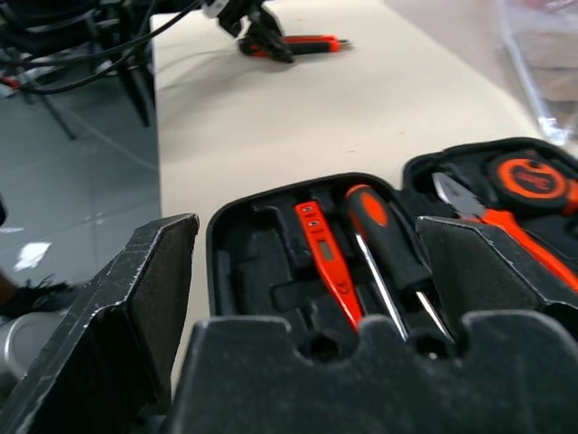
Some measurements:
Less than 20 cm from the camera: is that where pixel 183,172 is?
no
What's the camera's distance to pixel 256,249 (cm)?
24.8 cm or so.
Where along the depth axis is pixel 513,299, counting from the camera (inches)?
Approximately 2.5 in.
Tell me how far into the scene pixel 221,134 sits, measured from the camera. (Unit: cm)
I'd say 35.6 cm.
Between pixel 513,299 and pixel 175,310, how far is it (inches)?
approx 2.6 in
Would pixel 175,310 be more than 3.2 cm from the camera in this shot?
yes
